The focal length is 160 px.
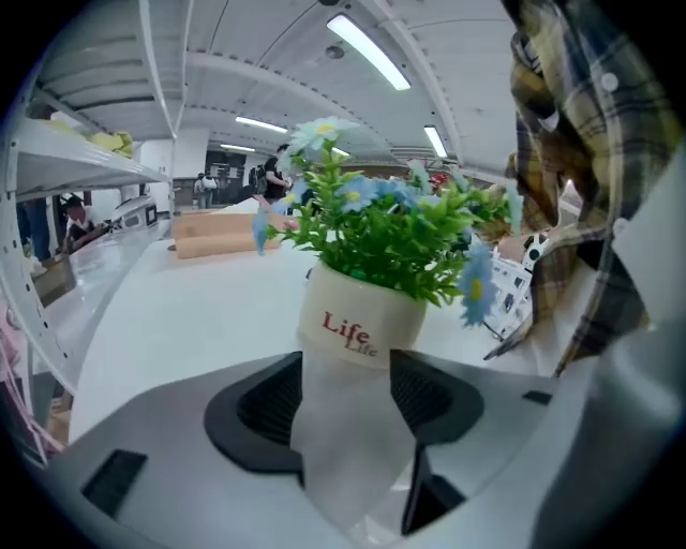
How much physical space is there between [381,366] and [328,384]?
5.0 cm

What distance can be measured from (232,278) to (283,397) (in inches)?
8.60

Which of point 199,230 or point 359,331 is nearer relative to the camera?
point 359,331

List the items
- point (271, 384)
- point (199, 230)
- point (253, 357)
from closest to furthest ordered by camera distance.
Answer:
point (271, 384) → point (253, 357) → point (199, 230)

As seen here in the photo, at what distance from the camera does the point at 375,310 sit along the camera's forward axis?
127 millimetres

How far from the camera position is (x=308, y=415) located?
0.086 metres

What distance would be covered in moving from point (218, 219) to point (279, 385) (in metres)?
0.326

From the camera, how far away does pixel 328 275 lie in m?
0.135

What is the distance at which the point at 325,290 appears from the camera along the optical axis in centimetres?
13.7

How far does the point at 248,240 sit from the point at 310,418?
342mm

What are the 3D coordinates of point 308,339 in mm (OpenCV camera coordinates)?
(-37, 64, 151)

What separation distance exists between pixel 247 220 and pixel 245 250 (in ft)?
0.216

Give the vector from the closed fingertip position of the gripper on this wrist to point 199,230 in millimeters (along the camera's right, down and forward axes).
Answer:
(-280, -136, 127)

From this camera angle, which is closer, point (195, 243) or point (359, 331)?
point (359, 331)

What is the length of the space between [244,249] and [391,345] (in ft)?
1.118

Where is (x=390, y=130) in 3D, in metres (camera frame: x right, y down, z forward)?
(1.031, -3.319, 2.927)

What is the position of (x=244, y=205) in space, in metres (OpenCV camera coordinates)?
(-0.258, -0.177, 0.357)

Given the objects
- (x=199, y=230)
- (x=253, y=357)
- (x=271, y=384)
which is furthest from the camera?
(x=199, y=230)

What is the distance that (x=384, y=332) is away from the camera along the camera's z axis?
130mm

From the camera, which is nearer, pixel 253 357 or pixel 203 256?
pixel 253 357

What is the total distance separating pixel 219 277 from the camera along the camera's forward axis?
215 millimetres

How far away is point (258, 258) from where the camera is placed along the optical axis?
30.3cm

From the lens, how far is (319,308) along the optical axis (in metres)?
0.140

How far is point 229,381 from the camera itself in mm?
51

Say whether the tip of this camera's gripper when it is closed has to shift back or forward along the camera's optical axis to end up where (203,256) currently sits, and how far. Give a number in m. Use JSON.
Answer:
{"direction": "forward", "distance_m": 0.149}

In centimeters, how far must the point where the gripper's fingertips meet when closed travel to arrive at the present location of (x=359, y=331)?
2.2
